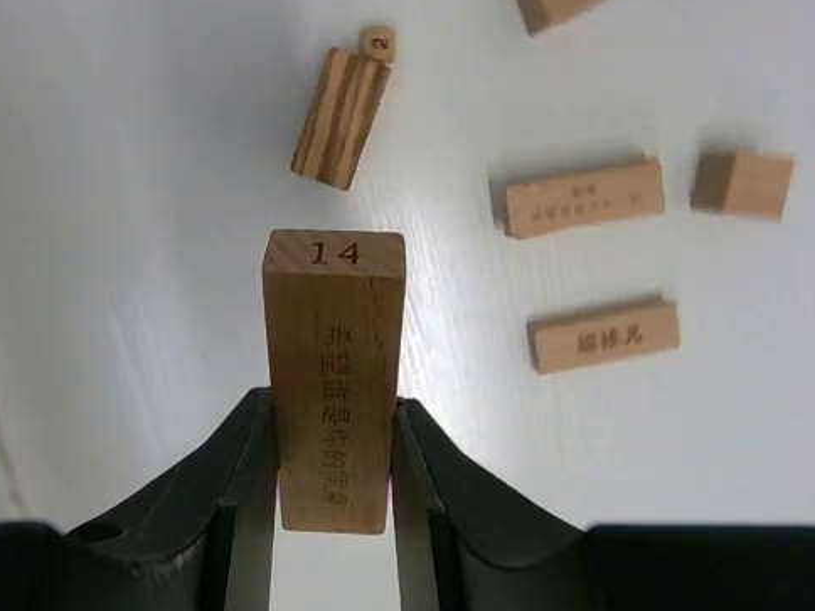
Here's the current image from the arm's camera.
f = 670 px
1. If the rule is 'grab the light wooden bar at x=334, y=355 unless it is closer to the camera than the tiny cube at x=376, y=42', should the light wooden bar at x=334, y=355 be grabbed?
no
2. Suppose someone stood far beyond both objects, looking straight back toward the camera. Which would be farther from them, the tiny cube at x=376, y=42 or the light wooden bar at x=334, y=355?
the light wooden bar
